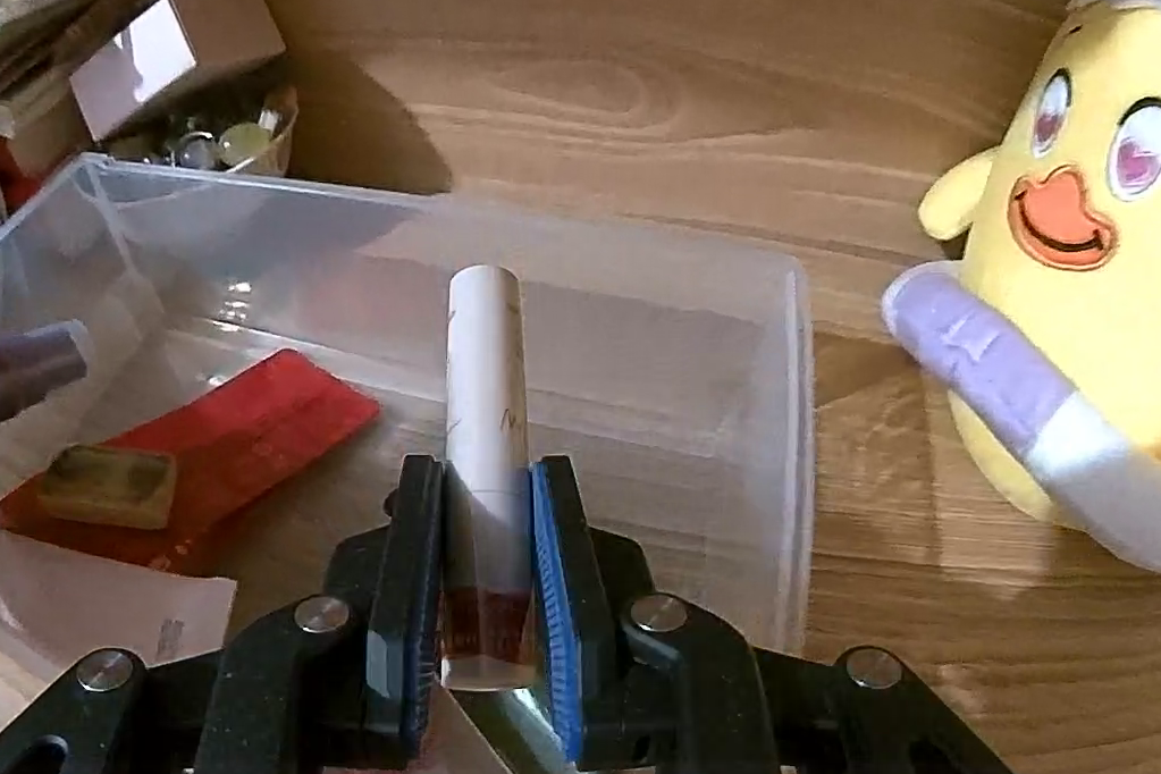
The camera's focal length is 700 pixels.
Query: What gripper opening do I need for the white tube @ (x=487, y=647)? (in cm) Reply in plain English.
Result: 1.3 centimeters wide.
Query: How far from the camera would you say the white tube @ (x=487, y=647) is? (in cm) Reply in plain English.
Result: Roughly 9.6 centimeters from the viewpoint.
